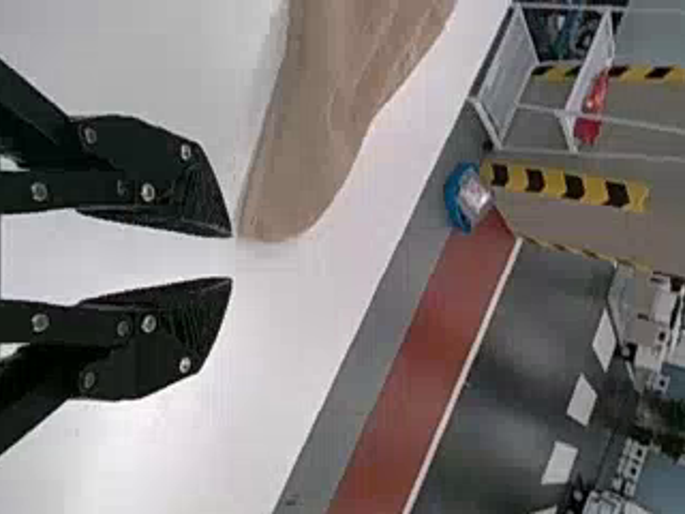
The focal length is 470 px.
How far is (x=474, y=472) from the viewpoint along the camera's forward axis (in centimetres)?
360.4

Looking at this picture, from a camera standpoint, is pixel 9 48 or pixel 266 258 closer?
pixel 9 48

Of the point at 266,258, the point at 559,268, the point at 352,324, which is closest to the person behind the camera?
the point at 266,258

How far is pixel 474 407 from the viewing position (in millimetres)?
3234

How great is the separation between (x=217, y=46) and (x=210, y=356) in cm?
26.1

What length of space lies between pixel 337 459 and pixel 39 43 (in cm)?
207.6

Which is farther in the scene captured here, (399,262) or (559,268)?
(559,268)

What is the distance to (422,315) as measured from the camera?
2.340 meters

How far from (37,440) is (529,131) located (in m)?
2.373

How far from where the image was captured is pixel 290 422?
20.90 inches

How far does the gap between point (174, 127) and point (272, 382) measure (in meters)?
0.272

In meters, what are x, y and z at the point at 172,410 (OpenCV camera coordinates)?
(-0.146, 0.132, 0.416)

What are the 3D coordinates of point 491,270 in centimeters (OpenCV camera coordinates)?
(93.7, 8.8, 284.4)

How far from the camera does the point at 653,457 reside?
37.702 ft

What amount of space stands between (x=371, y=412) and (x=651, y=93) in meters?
1.984

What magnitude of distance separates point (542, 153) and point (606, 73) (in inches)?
17.06

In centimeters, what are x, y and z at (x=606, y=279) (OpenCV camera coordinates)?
(336.4, 28.8, 559.6)

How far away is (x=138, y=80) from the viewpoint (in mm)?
332

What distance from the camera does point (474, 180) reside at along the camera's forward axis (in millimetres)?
2192

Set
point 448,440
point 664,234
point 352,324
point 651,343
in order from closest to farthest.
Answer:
1. point 352,324
2. point 664,234
3. point 448,440
4. point 651,343

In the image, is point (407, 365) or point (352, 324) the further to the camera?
point (407, 365)

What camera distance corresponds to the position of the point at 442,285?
7.890 feet

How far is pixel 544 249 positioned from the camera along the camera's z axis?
11.502ft
